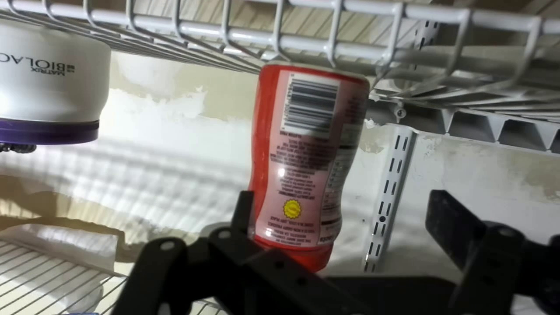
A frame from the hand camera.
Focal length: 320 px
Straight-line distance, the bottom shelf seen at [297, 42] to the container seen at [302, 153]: 62 millimeters.
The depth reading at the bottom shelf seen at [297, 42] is 143 millimeters.
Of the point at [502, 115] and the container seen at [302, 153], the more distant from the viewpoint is the point at [502, 115].
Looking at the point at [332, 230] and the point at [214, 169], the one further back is the point at [214, 169].
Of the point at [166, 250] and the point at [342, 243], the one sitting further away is the point at [342, 243].
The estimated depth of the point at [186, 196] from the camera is 555 millimeters.
